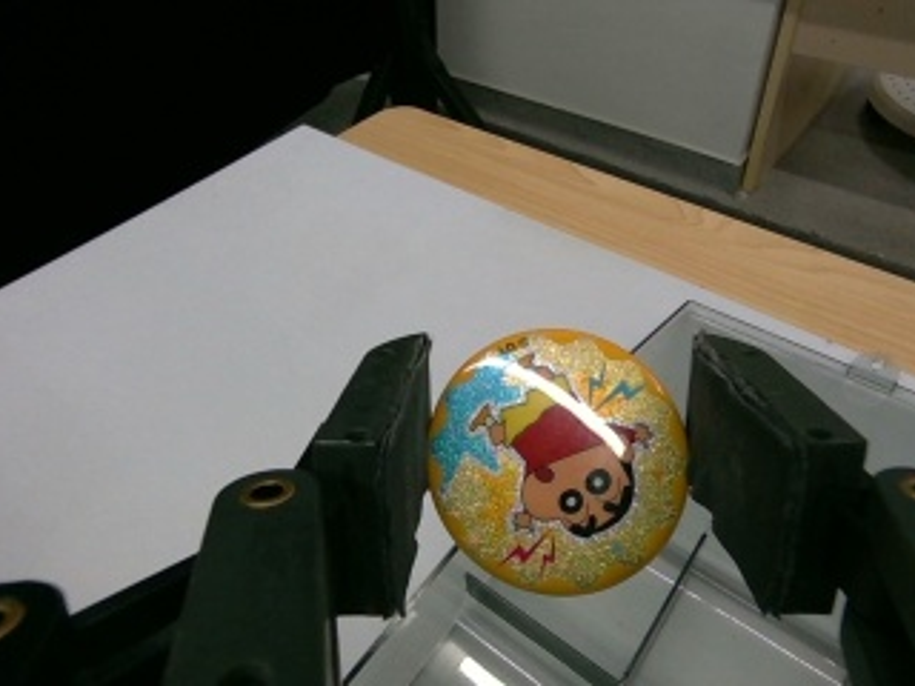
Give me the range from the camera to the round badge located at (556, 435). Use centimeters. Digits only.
8.8
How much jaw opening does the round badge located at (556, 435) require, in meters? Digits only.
0.037
